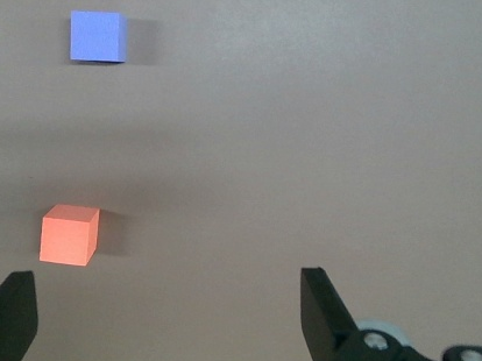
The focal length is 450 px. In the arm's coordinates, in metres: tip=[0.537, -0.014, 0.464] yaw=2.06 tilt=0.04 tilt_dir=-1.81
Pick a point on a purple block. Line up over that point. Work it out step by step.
Purple block: pixel (98, 36)
Spot straight below the gripper: (196, 126)
Offset right in the image ≈ -0.117 m
Offset up in the image ≈ 0.119 m
Image right, in the arm's axes = (cos(yaw), sin(yaw)) = (cos(2.06), sin(2.06)) = (-0.470, 0.883)
Image up, in the arm's axes = (-sin(yaw), cos(yaw)) = (-0.883, -0.470)
Move = offset right · image right + offset up · image up = -0.117 · (-0.470, 0.883) + 0.119 · (-0.883, -0.470) = (-0.050, -0.159) m
Goal = tip + move = (0.537, -0.014) + (-0.050, -0.159) = (0.487, -0.173) m
Distance to move = √((-0.050)² + (-0.159)²) = 0.167 m
Lined up to begin with (within 0.02 m)? 0.167 ≥ 0.02, so no
